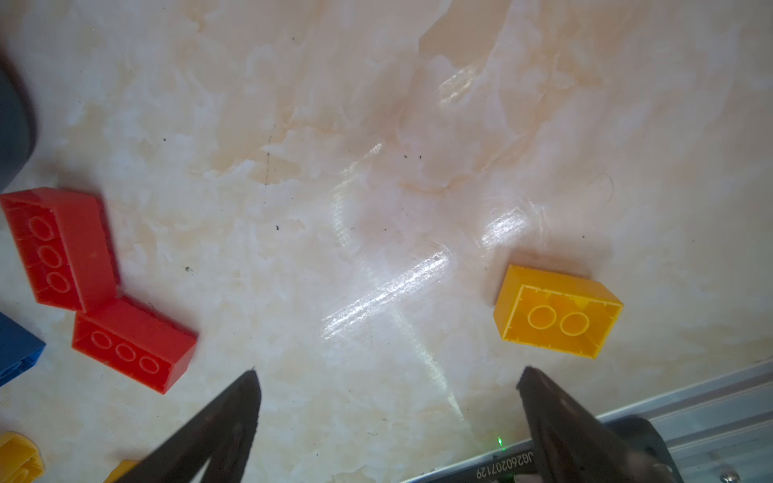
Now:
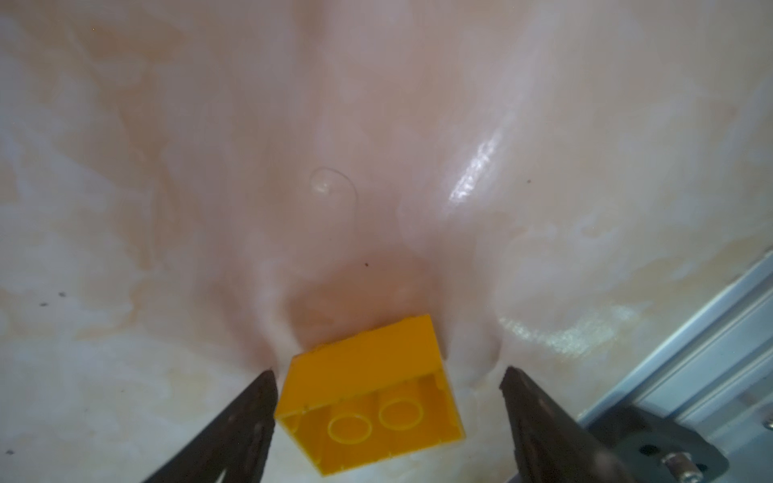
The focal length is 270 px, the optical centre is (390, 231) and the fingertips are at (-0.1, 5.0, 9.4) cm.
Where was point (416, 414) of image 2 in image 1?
[581, 328]
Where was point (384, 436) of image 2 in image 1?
[553, 332]
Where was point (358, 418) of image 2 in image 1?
[552, 312]
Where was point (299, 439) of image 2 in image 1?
[519, 306]
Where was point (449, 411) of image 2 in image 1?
[603, 335]
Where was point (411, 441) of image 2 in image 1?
[565, 344]
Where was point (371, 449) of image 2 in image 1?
[541, 337]
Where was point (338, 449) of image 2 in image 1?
[524, 326]
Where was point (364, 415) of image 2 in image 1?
[556, 313]
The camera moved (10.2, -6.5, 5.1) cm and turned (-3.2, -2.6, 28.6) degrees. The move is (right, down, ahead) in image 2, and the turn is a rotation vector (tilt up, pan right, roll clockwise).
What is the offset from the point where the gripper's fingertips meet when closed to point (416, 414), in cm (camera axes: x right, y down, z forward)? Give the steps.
In image 1: (581, 328)
Lens distortion: small
Without the rotation = (581, 328) rotated by (3.2, 2.6, -28.6) degrees = (618, 207)
Shift in y = 207 - 414 = -207 px
Pixels from centre = 207 - 231 = -24 px
Depth = (focal length * move down - pixels from centre * move ahead) / shift = (270 * (-6.5) - (-24) * 5.1) / (-207) = (-1755 - (-122.4)) / (-207) = -1632.6 / (-207) = 7.9 cm
Right of the camera ~ 0.8 cm
Down from the camera ~ 5.0 cm
From the fingertips = (right, down, depth) - fingertips = (0.8, 5.0, 7.9) - (-0.1, 5.0, 9.4) = (0.9, 0.0, -1.5) cm
Between the fingers? yes
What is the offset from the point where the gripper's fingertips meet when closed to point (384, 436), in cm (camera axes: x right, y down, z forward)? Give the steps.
In image 1: (553, 332)
Lens distortion: small
Without the rotation = (553, 332) rotated by (3.2, 2.6, -28.6) degrees = (594, 224)
Shift in y = 224 - 436 = -212 px
Pixels from centre = 224 - 231 = -7 px
Depth = (focal length * move down - pixels from centre * move ahead) / shift = (270 * (-6.5) - (-7) * 5.1) / (-212) = (-1755 - (-35.7)) / (-212) = -1719.3 / (-212) = 8.1 cm
Right of the camera ~ -0.2 cm
Down from the camera ~ 5.8 cm
From the fingertips = (right, down, depth) - fingertips = (-0.2, 5.8, 8.1) - (-0.1, 5.0, 9.4) = (-0.1, 0.8, -1.3) cm
Between the fingers? yes
